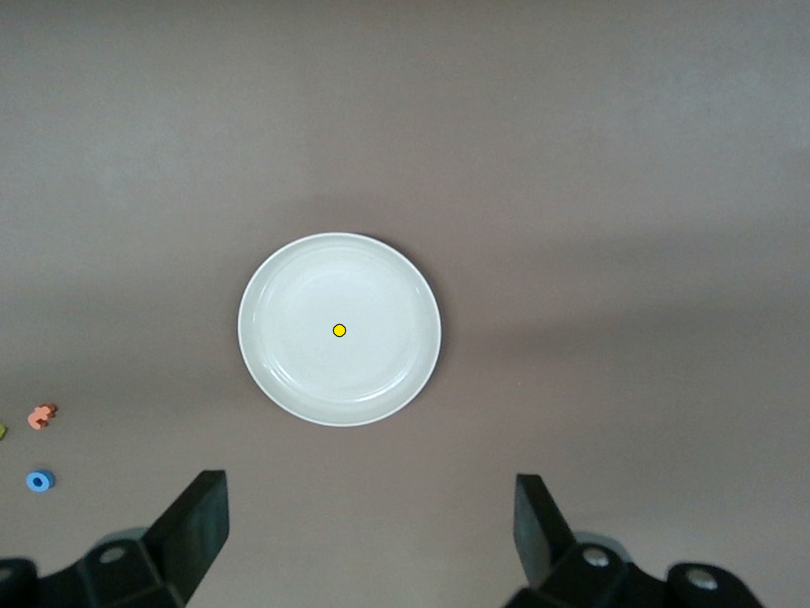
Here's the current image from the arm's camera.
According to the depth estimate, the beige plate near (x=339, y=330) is 49.9 cm from the camera.
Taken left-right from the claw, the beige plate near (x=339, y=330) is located 5.5 cm to the left.
